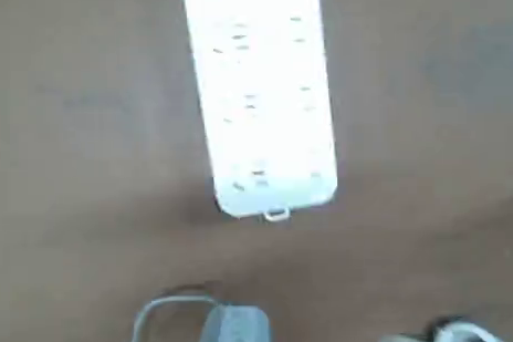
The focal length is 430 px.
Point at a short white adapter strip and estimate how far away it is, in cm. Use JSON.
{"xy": [253, 17], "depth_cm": 25.5}
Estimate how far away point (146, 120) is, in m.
0.280
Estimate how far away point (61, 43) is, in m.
0.265
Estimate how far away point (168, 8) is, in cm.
26.8
